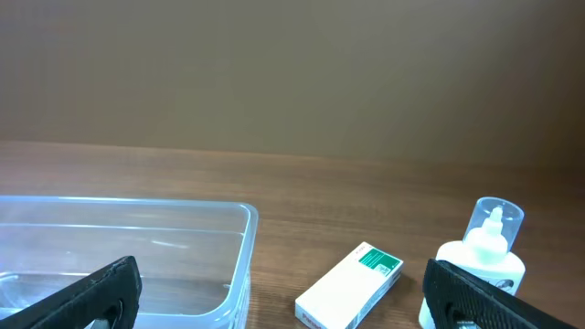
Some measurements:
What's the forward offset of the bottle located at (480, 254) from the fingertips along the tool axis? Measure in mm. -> 104 mm
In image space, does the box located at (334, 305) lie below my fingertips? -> yes
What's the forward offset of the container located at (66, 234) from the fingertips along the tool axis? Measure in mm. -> 186 mm
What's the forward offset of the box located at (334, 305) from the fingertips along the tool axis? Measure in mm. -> 122 mm
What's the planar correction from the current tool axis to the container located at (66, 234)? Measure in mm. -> left by 245 mm, then down by 132 mm
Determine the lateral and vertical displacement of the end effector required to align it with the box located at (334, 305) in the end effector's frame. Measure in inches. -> right by 1.6 in, then down by 6.3 in
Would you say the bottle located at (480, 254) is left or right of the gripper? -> right
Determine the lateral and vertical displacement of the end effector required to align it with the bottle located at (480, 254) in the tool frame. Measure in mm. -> right by 144 mm, then down by 84 mm
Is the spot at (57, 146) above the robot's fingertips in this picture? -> yes
